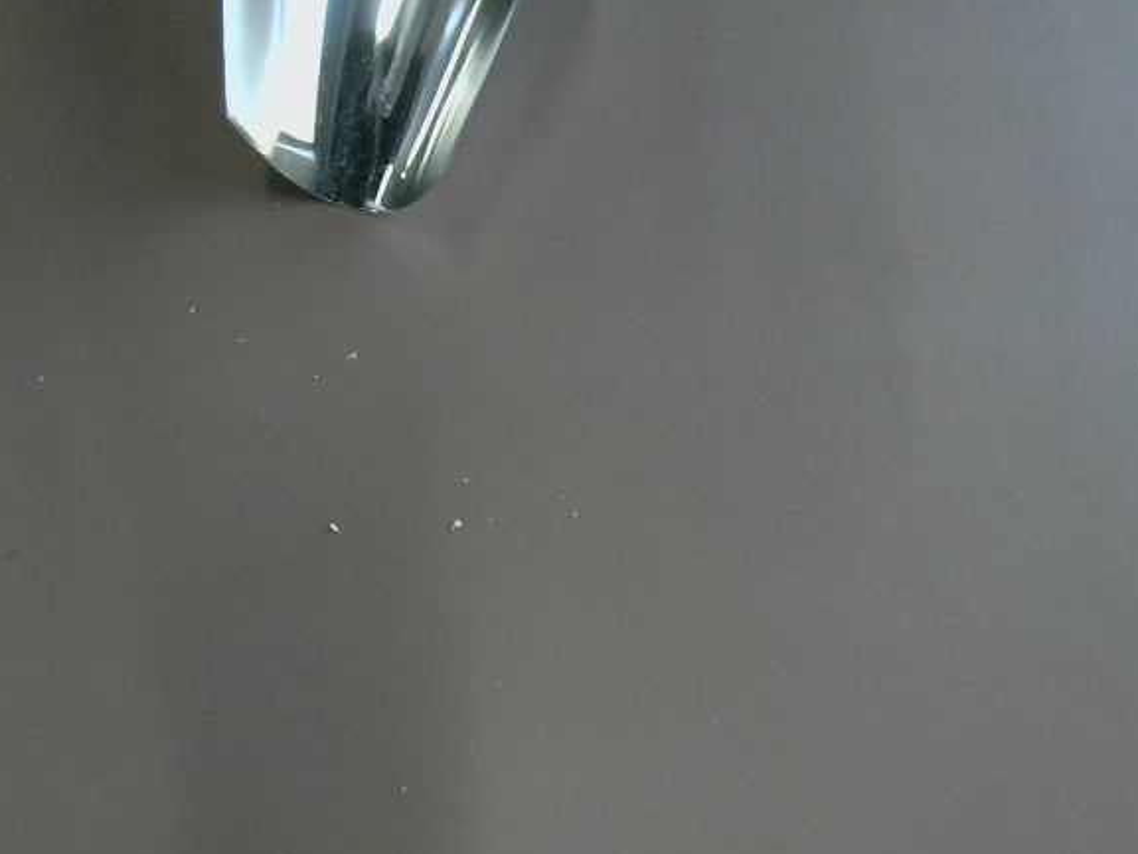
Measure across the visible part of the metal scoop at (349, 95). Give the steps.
Real size ≈ 7.5 cm
Edge pixels: (224, 95), (477, 95)
Apparent size = 477 - 224 = 253 px
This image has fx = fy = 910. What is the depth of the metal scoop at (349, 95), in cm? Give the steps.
Distance from the camera = focal length * real size / apparent size = 910 * 7.5 / 253 = 27.0 cm
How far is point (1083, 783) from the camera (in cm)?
29.1
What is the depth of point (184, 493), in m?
0.30
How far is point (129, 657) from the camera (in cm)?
29.9
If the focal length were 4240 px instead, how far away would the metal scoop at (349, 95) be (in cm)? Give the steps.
Distance from the camera = focal length * real size / apparent size = 4240 * 7.5 / 253 = 125.7 cm
